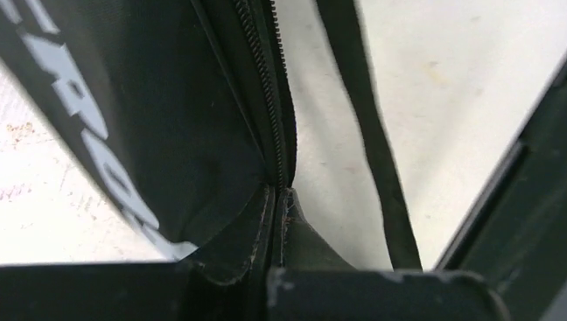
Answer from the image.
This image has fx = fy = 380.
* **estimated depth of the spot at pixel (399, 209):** 323 millimeters
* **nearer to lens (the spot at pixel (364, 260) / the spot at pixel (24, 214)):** the spot at pixel (24, 214)
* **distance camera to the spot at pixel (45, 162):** 255 millimeters
